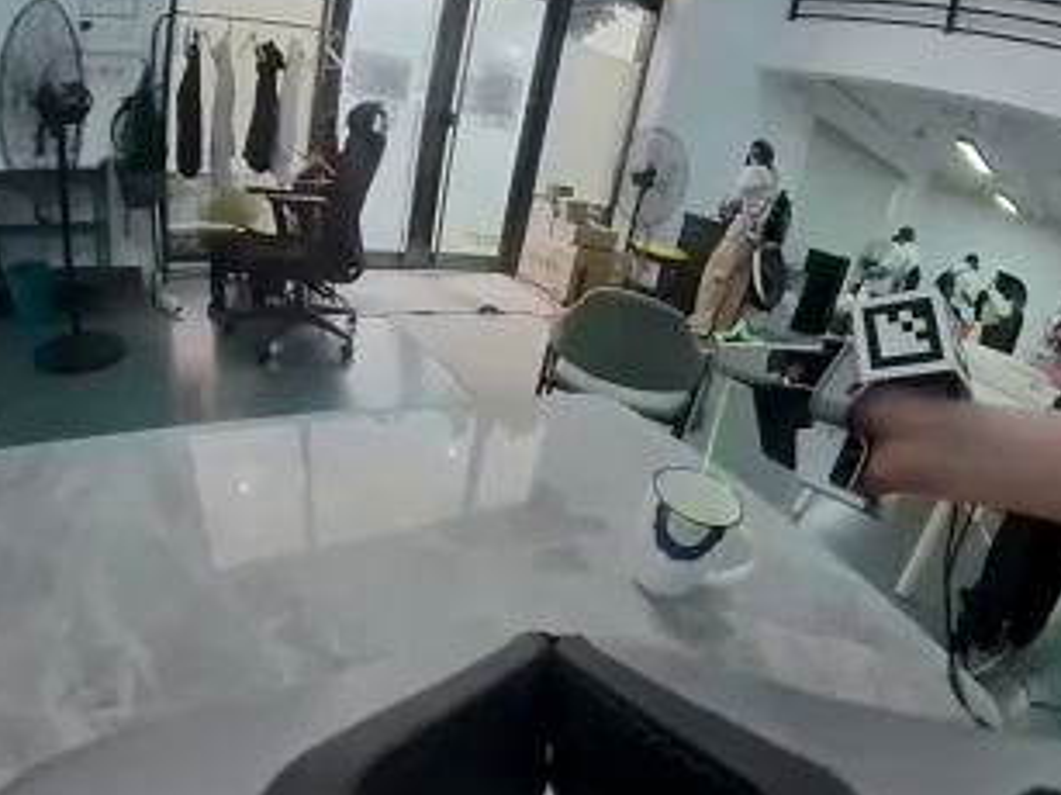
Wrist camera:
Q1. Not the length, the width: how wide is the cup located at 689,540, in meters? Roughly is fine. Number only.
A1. 0.09

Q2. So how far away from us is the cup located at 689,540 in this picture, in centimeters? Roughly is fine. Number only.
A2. 38

